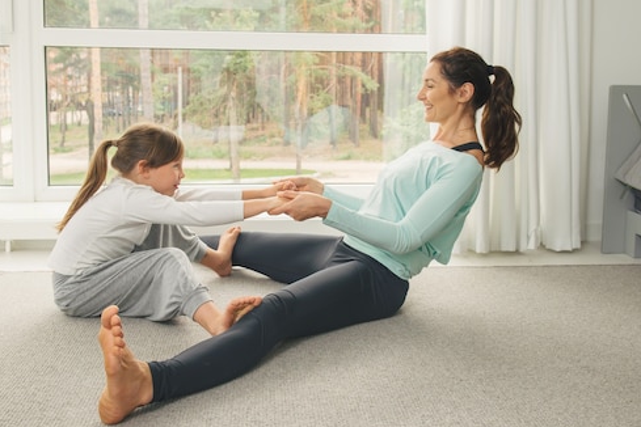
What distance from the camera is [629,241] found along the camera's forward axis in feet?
11.3

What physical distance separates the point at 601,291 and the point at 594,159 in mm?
1035

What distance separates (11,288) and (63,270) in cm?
50

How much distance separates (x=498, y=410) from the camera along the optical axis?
1.77 m

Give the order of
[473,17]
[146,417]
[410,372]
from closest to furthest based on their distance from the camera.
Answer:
1. [146,417]
2. [410,372]
3. [473,17]

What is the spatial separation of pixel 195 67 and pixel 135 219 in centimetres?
156

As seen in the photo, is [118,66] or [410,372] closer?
[410,372]

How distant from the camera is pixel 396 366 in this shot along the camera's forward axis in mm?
2040

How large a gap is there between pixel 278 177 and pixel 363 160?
15.0 inches

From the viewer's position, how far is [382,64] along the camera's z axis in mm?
3804

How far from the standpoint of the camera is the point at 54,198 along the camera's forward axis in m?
3.71

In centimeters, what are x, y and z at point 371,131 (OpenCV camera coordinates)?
(22, -36, 387)

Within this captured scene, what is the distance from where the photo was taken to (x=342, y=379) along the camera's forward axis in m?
1.95

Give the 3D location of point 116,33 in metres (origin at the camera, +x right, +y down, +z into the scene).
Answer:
(-0.83, -0.73, 3.62)

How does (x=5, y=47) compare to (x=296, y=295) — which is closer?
(x=296, y=295)

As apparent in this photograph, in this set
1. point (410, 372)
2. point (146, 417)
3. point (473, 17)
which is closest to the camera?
point (146, 417)

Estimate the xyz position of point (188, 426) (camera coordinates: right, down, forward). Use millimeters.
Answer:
(-249, 400, 1654)

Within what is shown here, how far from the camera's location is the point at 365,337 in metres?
2.26

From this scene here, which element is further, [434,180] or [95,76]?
[95,76]

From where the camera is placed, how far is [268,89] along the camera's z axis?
379 cm

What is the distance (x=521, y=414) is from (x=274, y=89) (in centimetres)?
233

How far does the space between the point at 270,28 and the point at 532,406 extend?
2.37 metres

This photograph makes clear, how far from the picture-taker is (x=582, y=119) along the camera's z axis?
3.65 metres
